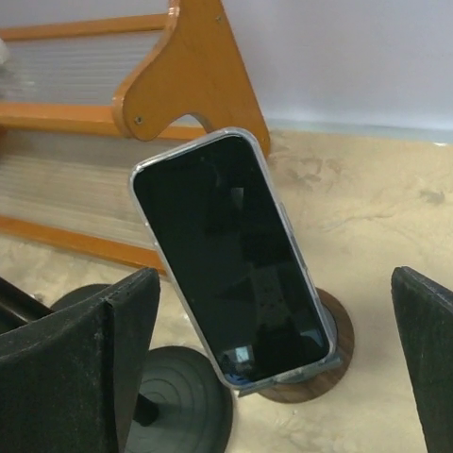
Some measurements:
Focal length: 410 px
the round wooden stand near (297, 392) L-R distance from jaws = 1.5 centimeters right
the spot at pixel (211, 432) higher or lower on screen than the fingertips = lower
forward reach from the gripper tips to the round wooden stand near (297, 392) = 1.2 centimeters
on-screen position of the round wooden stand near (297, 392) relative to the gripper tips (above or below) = below
